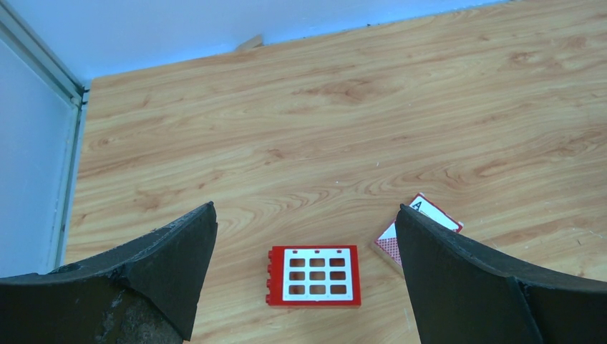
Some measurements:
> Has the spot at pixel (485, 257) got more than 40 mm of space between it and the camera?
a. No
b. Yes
b
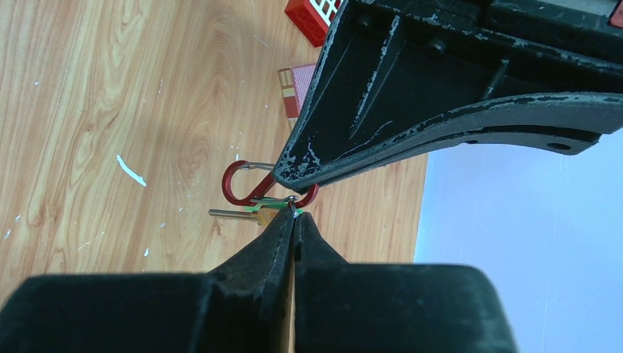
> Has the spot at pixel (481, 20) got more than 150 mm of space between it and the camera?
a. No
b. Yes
a
